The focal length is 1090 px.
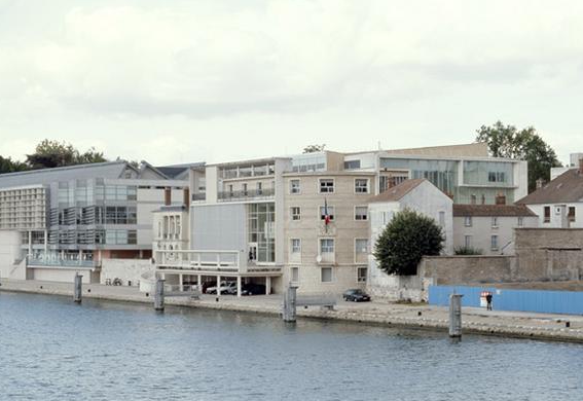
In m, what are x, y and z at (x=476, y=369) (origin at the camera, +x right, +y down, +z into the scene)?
(10.84, 9.91, 63.35)

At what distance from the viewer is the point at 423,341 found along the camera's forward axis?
75443 mm

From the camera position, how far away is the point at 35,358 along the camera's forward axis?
2909 inches

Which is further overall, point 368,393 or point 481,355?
point 481,355

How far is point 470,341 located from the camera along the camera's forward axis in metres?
74.4

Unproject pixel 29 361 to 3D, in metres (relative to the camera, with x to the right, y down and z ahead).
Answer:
(-17.43, 10.70, 72.45)

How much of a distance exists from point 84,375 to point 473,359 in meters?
23.8

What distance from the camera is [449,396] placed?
5633 cm

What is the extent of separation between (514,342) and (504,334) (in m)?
3.13

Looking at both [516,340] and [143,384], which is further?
[516,340]

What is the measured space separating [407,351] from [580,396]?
1788 centimetres

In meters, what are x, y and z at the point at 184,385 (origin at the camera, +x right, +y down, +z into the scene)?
(-6.08, 10.50, 61.82)

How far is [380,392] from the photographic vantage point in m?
58.0

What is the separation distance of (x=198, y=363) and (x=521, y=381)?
21.2 m

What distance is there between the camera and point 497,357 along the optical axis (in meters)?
67.3

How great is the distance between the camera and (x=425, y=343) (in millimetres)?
74381

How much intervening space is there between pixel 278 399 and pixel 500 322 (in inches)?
1044

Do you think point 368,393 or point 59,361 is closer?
point 368,393

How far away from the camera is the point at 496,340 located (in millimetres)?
74175

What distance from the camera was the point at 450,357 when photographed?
68.1 meters

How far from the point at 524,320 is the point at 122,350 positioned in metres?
28.7
